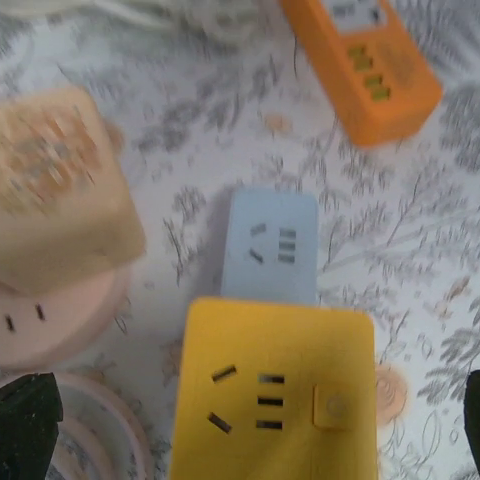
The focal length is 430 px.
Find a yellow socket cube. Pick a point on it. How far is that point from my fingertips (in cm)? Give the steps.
Where the fingertips would meet: at (259, 395), depth ≈ 9.5 cm
Yellow socket cube: at (275, 390), depth ≈ 12.8 cm
Ahead = object depth − fingertip depth = 12.8 − 9.5 = 3.3 cm
Right of the fingertips ≈ 0.5 cm
Down from the fingertips ≈ 1.0 cm
Total distance = √(ahead² + right² + down²) = √(3.3² + 0.5² + 1.0²) = 3.5 cm
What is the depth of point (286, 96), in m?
0.270
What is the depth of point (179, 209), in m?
0.238
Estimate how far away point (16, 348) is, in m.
0.180
